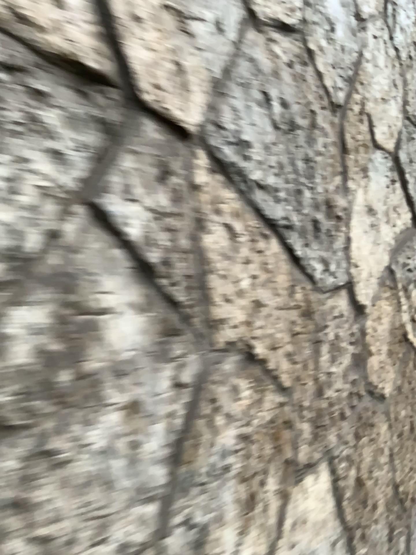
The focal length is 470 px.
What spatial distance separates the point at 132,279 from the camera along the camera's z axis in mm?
643

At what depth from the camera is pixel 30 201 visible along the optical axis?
542mm

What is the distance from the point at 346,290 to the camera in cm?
112

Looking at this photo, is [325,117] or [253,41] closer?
[253,41]

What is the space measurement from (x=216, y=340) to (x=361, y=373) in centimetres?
58

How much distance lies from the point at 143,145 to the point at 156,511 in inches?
20.4

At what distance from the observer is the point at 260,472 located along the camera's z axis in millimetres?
838

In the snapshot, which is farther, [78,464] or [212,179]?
[212,179]

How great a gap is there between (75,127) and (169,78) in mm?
192

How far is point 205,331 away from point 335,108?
2.27 ft

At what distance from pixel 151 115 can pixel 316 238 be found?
19.3 inches

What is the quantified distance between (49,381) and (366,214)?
38.1 inches

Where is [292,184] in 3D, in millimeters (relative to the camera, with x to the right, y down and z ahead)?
(174, -177, 948)

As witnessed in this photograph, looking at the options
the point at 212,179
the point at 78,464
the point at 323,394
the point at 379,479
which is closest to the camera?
the point at 78,464

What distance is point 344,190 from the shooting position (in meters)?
1.13

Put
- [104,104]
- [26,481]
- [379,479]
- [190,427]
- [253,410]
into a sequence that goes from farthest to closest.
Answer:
[379,479] → [253,410] → [190,427] → [104,104] → [26,481]

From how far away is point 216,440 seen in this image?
29.5 inches

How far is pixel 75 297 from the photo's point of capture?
0.58 metres

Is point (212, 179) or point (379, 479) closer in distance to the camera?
point (212, 179)

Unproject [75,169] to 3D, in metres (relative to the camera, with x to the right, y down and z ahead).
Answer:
(-0.17, -0.13, 0.59)

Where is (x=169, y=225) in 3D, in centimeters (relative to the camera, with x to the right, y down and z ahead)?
(-6, -7, 70)

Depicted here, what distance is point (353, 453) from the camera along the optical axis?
3.70ft

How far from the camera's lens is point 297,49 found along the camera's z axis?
3.28ft
